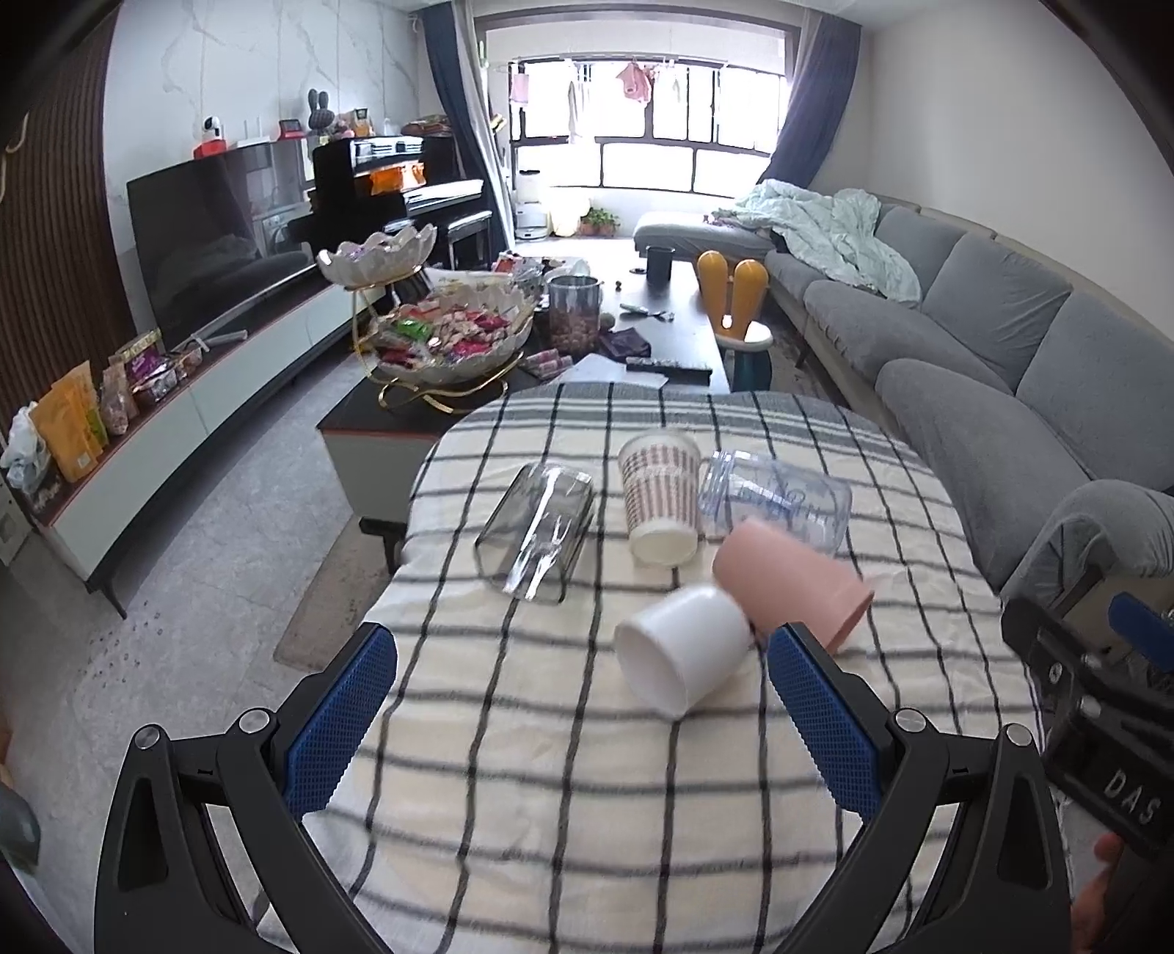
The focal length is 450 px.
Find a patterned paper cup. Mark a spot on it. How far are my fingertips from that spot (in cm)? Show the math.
Where the fingertips would meet: at (581, 616), depth ≈ 13.1 cm
Patterned paper cup: at (660, 495), depth ≈ 33.2 cm
Ahead = object depth - fingertip depth = 33.2 - 13.1 = 20.1 cm
Right of the fingertips ≈ 5.8 cm
Down from the fingertips ≈ -3.7 cm
Distance = √(ahead² + right² + down²) = √(20.1² + 5.8² + (-3.7)²) = 21.2 cm
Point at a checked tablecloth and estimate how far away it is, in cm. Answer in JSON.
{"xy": [557, 770], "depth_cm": 23.3}
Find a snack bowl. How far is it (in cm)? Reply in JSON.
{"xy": [451, 335], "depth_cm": 68.9}
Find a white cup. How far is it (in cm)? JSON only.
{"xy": [686, 649], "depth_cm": 22.9}
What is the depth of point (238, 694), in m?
0.681
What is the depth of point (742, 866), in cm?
18.0
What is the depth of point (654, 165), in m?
3.607
